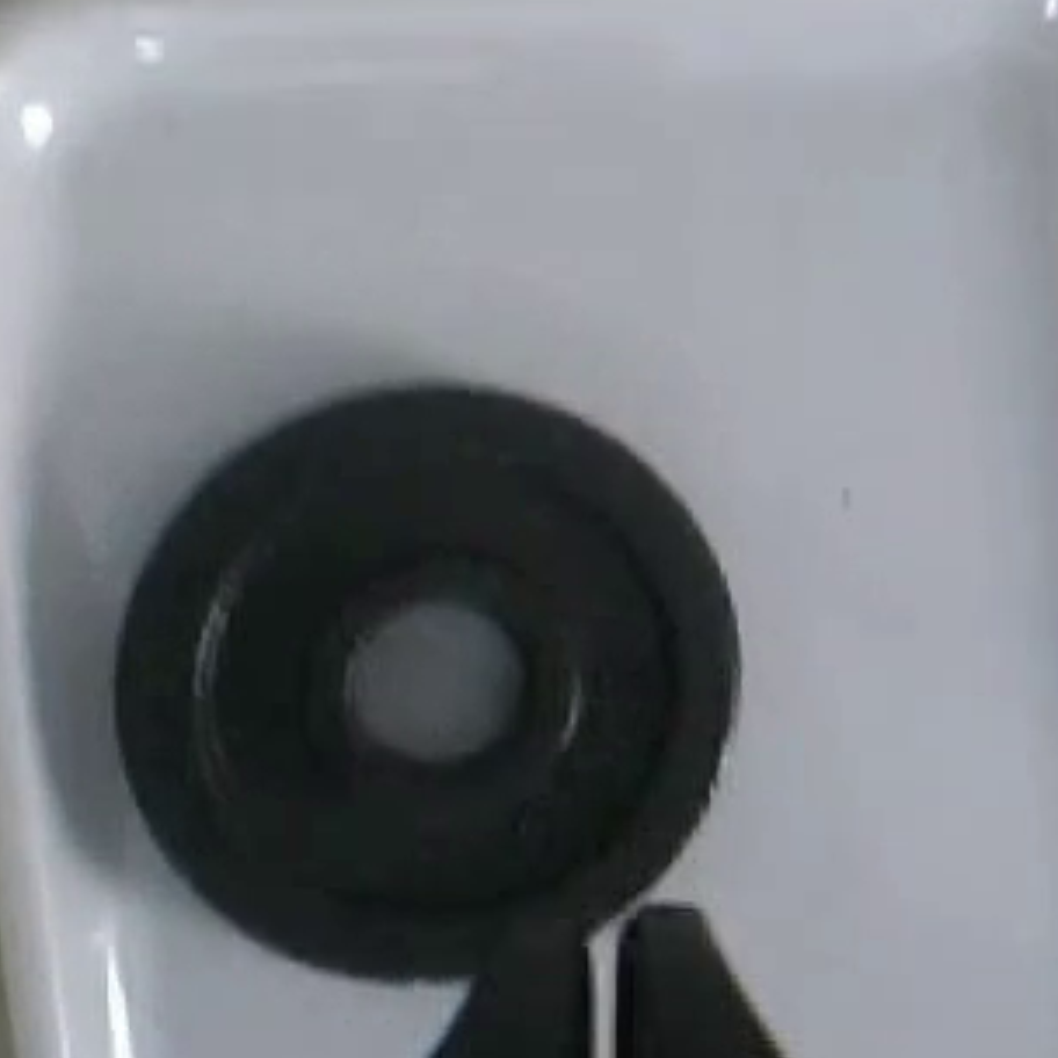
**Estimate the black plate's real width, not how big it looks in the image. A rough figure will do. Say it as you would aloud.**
nine centimetres

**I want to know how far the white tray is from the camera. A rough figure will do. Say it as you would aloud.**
twenty-eight centimetres

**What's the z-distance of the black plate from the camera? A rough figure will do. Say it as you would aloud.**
twenty-six centimetres

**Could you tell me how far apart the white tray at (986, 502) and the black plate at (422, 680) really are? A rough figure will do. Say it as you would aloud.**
ten centimetres

